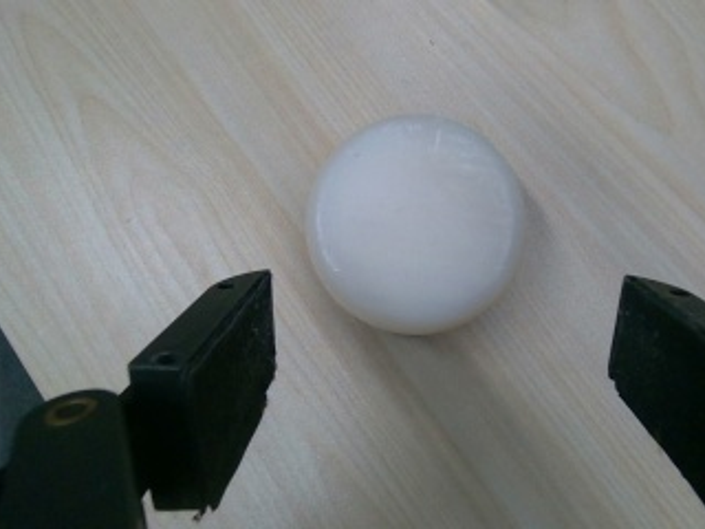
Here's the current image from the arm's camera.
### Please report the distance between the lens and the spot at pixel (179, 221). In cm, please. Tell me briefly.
Estimated at 17.8 cm.

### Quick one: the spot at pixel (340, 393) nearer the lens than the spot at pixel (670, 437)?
no

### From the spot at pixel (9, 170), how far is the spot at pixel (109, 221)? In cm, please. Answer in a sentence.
My estimate is 4.3 cm.

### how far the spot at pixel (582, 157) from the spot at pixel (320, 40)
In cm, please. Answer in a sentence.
It comes to 10.7 cm.

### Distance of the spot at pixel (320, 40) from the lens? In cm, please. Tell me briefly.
Approximately 18.3 cm.

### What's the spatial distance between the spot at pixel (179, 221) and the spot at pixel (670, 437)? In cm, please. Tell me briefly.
Estimated: 16.1 cm.

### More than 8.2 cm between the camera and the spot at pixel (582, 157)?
yes

